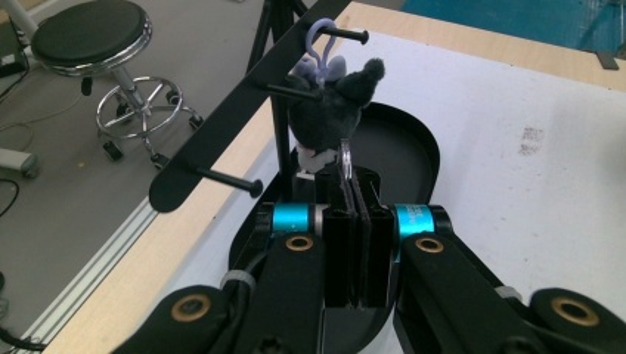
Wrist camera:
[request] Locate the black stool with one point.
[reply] (90, 33)
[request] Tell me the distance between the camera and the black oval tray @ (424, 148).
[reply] 38.5 centimetres
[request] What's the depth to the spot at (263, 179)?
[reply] 37.5 centimetres
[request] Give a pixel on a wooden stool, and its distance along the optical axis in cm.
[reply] I'd need a view that shows the wooden stool, and this one doesn't.
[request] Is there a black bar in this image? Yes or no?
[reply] yes
